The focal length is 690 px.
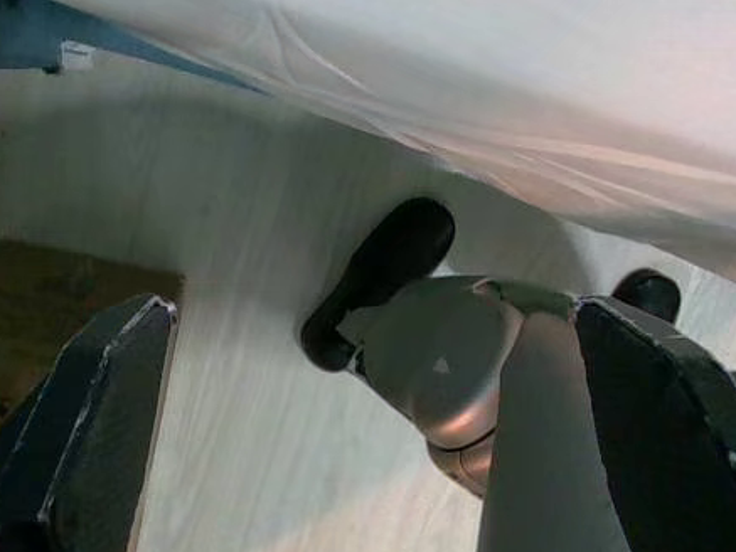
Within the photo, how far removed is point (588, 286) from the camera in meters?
0.697

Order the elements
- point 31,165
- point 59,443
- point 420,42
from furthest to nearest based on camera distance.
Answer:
point 31,165
point 420,42
point 59,443

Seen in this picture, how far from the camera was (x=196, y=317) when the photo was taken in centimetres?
66.2

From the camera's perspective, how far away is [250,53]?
0.217 meters

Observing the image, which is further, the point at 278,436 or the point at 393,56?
the point at 278,436

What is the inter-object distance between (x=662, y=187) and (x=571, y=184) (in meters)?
0.030

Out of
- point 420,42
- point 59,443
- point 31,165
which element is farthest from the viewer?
point 31,165

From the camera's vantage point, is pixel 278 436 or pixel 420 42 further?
pixel 278 436

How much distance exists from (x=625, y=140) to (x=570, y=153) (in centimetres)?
1.9

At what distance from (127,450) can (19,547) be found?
0.068 ft

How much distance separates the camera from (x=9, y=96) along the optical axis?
1.969 ft

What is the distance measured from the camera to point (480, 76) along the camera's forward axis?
0.644 ft

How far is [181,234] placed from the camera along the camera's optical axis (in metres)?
0.642

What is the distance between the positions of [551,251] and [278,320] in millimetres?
275

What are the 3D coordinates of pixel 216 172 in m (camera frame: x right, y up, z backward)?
(-0.141, 0.096, -0.631)

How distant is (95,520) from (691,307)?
0.693m

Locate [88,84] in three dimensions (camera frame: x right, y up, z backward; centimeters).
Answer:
(-25.3, 17.3, -60.4)

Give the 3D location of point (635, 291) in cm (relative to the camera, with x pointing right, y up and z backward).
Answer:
(24.5, -1.4, -64.6)

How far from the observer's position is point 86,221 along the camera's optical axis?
63.4 centimetres

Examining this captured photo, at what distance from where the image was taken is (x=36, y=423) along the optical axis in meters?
0.074

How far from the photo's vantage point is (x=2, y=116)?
0.605 meters

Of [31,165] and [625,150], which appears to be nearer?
[625,150]

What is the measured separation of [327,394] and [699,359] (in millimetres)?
624
